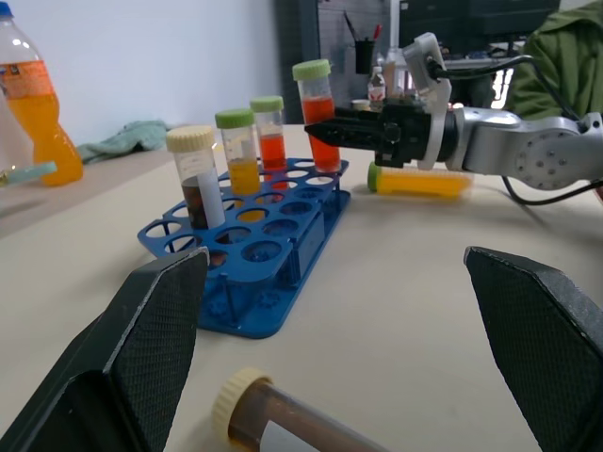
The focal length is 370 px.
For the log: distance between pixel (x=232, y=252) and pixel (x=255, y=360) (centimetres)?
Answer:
About 7.2 cm.
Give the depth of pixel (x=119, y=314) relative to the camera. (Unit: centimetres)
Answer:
I'd estimate 6.6 cm.
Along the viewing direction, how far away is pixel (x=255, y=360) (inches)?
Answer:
Pixel (x=255, y=360) sits about 8.9 in away.
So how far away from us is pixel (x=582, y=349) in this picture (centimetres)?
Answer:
Its depth is about 6.0 cm.
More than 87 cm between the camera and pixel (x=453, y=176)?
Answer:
no
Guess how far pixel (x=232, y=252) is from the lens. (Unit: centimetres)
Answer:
Looks like 25.2 cm.
